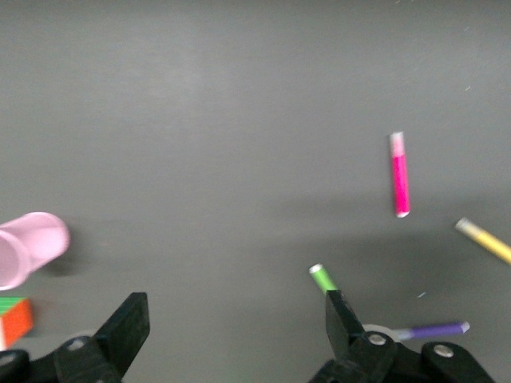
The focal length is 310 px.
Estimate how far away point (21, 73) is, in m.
0.46
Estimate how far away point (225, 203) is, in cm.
49.8
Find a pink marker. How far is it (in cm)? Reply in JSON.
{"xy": [402, 195], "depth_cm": 48.4}
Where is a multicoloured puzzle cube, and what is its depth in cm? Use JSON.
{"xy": [17, 323], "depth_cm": 51.9}
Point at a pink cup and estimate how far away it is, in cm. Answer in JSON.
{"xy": [34, 238], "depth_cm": 45.2}
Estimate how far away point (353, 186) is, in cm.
49.0
